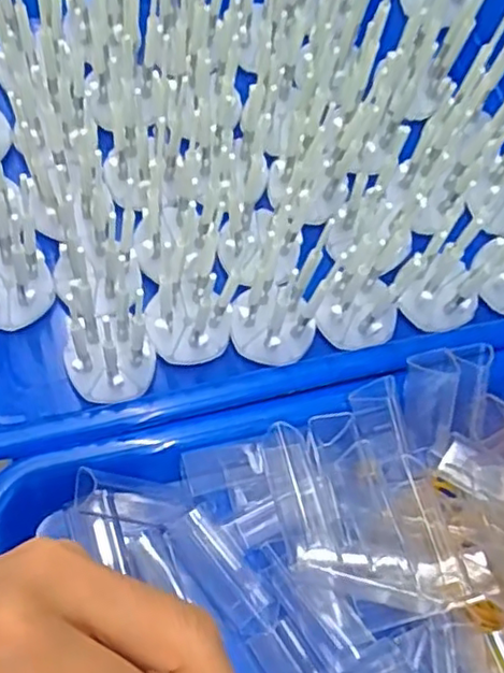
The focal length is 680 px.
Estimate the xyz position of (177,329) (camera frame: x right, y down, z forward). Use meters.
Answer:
(-0.034, -0.002, 0.304)

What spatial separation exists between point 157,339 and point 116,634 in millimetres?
152

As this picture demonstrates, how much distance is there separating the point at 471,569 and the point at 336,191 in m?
0.18

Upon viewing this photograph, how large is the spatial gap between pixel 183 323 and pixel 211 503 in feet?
0.27

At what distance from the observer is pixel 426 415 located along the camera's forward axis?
0.29 metres

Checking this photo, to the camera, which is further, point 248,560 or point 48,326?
point 48,326

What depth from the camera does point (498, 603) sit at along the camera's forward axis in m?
0.27

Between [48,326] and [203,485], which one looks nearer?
[203,485]

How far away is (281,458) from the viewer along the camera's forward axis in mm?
272

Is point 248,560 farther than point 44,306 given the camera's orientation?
No

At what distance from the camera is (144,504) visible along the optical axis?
264 millimetres

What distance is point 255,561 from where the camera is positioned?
27.1 cm

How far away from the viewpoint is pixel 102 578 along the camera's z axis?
16.9 centimetres

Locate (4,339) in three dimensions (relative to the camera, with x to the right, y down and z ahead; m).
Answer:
(-0.110, 0.002, 0.297)

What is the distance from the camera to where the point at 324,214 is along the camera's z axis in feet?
1.14

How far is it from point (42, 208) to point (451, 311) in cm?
19.3

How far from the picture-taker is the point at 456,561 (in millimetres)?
272

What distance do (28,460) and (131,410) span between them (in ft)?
0.15

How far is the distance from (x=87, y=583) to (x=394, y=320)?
20.5cm

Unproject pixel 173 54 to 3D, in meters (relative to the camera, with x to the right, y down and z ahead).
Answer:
(-0.039, -0.132, 0.343)

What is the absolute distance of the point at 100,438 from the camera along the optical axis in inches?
10.35
